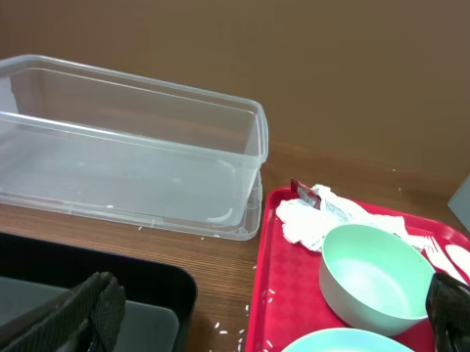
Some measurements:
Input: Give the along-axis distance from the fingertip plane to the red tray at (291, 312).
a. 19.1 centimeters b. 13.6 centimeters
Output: b
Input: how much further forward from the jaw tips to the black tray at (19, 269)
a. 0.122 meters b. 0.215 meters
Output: a
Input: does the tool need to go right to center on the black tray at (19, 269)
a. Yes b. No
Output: b
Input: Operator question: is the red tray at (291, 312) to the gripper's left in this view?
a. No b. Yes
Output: a
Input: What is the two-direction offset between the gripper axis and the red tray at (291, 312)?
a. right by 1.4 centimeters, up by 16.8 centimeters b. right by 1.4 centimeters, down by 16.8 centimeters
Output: b
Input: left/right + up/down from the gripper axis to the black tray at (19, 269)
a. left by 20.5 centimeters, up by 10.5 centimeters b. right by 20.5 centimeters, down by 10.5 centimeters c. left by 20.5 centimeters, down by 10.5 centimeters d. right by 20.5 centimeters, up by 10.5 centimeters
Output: c
